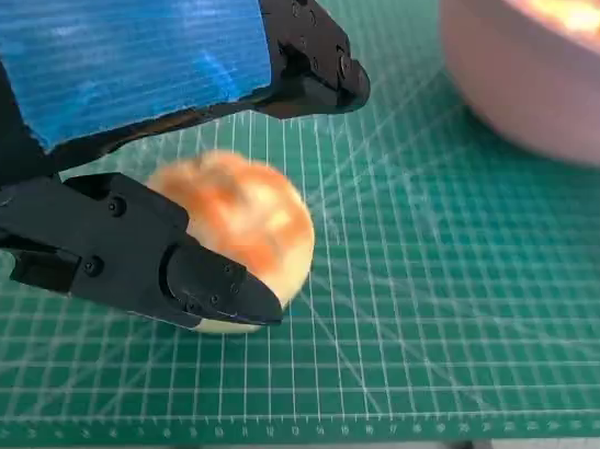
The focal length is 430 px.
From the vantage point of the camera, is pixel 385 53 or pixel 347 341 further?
pixel 385 53

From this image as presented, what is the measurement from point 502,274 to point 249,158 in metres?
0.141

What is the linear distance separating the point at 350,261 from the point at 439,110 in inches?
5.12

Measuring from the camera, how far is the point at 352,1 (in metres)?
0.328

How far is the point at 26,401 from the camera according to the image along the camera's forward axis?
0.504 feet

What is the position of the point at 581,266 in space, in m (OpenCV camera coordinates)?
(0.144, 0.021, 0.224)

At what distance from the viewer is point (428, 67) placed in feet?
0.974

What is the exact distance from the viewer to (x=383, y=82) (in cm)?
28.0

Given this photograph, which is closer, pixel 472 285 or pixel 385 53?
pixel 472 285

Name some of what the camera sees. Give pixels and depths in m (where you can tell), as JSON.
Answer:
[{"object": "bowl", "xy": [546, 91], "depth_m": 0.192}, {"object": "bun", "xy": [245, 227]}]

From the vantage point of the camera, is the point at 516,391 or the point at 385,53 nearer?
the point at 516,391

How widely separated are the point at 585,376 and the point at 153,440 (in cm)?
18.1

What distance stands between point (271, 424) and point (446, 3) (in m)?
0.223

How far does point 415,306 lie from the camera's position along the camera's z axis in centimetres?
19.8

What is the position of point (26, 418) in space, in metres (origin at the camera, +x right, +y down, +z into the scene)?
(-0.098, 0.070, 0.151)

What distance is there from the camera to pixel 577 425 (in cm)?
18.1

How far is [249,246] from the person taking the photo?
0.144m

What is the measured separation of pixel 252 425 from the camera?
16.2 cm
